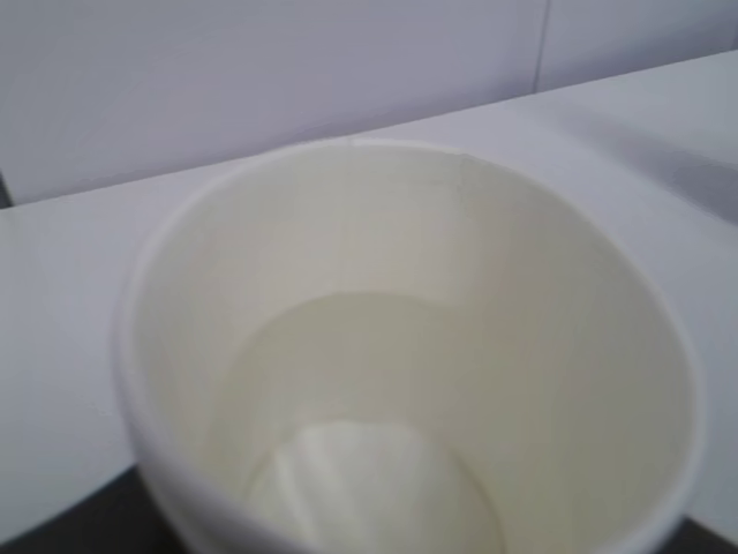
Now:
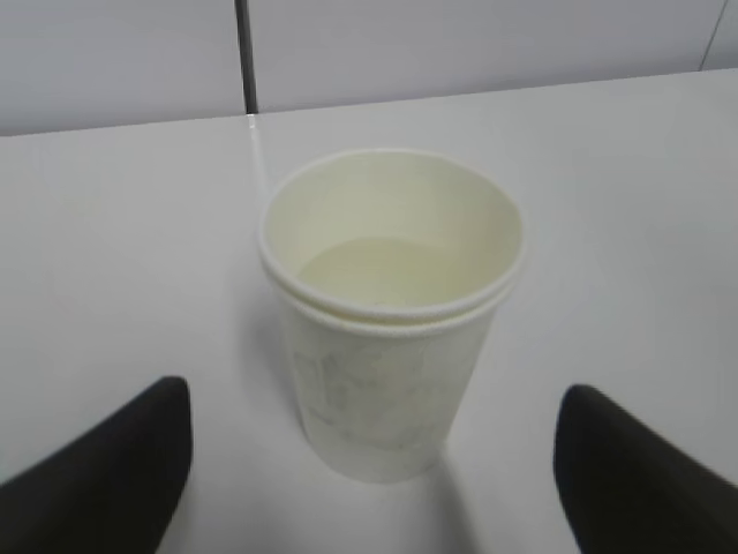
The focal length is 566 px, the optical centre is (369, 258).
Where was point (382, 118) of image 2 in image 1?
[184, 190]
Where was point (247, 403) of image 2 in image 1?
out of view
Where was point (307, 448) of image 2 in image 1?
out of view
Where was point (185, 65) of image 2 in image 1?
out of view
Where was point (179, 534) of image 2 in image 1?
out of view
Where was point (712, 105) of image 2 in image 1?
[552, 131]
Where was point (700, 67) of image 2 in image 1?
[537, 90]
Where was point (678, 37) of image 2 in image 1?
[509, 62]
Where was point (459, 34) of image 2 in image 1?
[267, 81]
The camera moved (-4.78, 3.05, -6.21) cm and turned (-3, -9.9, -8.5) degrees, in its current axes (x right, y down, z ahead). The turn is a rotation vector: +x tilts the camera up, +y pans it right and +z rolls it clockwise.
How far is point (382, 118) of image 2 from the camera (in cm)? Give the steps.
In image 1: (184, 190)
Lens distortion: small
Without the rotation = (184, 190) rotated by (3, 9.9, 8.5) degrees = (300, 144)
Shift in x = 300 - 382 = -82 px
Pixels from centre = 300 - 369 = -69 px
Depth = (focal length * move right - pixels from centre * move ahead) / shift = (566 * (-4.78) - (-69) * (-6.21)) / (-82) = (-2705.48 - 428.49) / (-82) = -3133.97 / (-82) = 38.2 cm
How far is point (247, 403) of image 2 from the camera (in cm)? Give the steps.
In image 1: out of view, so can't triangulate
Depth by eye ≈ 20.0 cm
